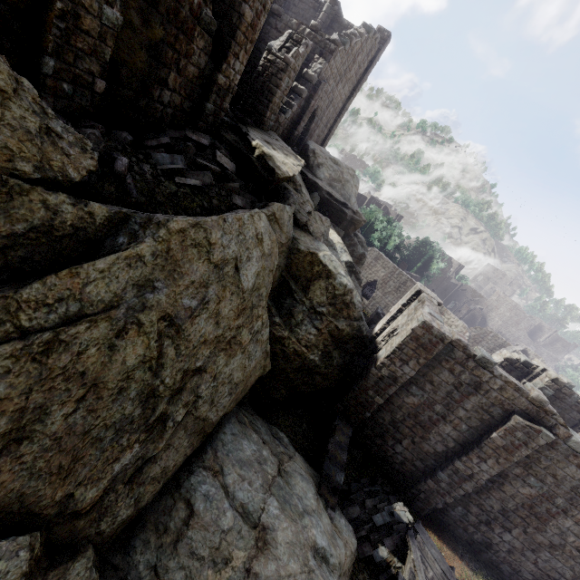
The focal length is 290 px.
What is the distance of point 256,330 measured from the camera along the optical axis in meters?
9.12

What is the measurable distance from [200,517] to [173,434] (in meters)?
2.26

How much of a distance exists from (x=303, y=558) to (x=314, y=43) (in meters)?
23.8

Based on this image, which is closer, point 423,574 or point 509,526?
point 423,574

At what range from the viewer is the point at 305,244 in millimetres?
11836

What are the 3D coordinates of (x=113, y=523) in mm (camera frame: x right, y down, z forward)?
(-3554, 4706, 5848)

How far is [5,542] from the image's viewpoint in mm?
3957

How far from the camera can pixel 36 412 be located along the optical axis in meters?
4.25

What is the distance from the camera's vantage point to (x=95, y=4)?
5.62 metres

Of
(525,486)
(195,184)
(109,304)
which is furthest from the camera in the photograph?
(525,486)

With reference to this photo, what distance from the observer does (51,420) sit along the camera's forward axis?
14.5 feet

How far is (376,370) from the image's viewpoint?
41.3ft

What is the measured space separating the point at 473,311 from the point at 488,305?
10.3m

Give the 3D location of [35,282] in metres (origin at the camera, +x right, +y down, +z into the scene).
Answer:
(-3.61, -0.11, 4.11)

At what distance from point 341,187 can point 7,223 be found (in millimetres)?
20673

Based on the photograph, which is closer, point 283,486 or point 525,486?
point 283,486

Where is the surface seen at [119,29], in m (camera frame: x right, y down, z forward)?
(-3.65, -5.57, 6.20)

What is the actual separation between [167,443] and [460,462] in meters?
12.0

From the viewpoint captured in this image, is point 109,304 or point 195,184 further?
point 195,184

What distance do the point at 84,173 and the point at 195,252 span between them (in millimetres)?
2331

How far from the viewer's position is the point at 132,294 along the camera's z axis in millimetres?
5410

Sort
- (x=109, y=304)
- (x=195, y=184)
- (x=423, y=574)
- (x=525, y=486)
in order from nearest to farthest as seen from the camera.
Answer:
(x=109, y=304), (x=195, y=184), (x=423, y=574), (x=525, y=486)

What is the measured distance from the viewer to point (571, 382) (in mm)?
18516
